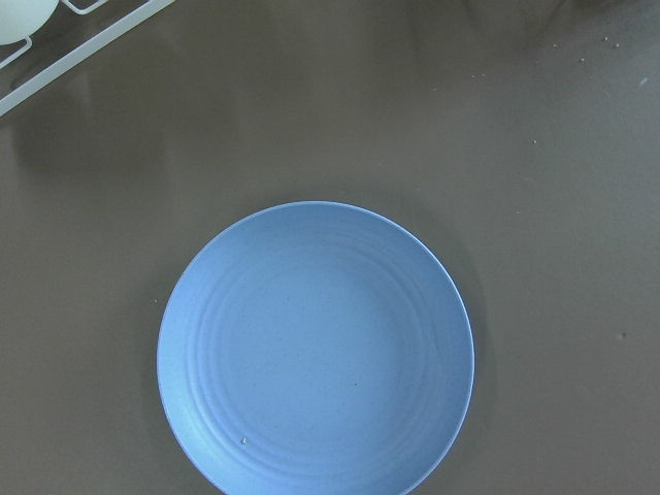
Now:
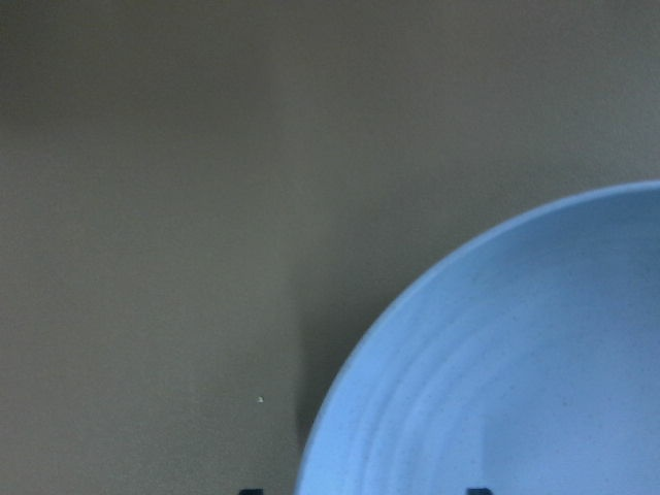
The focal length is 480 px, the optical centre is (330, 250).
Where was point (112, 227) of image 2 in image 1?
[89, 221]
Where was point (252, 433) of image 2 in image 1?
[151, 317]
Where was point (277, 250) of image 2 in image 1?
[165, 232]
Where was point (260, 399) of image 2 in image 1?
[155, 300]
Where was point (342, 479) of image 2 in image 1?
[186, 329]
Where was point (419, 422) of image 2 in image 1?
[224, 307]
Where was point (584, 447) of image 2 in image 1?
[298, 319]
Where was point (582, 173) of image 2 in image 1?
[301, 199]
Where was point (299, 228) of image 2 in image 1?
[175, 222]
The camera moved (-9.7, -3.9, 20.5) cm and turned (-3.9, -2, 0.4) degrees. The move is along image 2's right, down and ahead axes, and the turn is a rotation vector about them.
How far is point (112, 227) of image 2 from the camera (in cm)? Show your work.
In image 1: (89, 221)
Lens distortion: small
With the camera's turn undone = (89, 221) rotated by (3.9, 2, -0.4) degrees = (108, 190)
Disparity in y = 190 − 227 = -37 px
Pixels from centre = 190 − 250 = -60 px
Depth = (focal length × move down − pixels from centre × move ahead) / disparity = (480 × (-3.9) − (-60) × 20.5) / (-37) = (-1872 − (-1230)) / (-37) = -642 / (-37) = 17.4 cm
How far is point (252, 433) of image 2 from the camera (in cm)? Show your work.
In image 1: (151, 317)
Lens distortion: small
With the camera's turn undone = (151, 317) rotated by (3.9, 2, -0.4) degrees = (171, 285)
Disparity in y = 285 − 433 = -148 px
Pixels from centre = 285 − 250 = 35 px
Depth = (focal length × move down − pixels from centre × move ahead) / disparity = (480 × (-3.9) − 35 × 20.5) / (-148) = (-1872 − 717.5) / (-148) = -2589.5 / (-148) = 17.5 cm
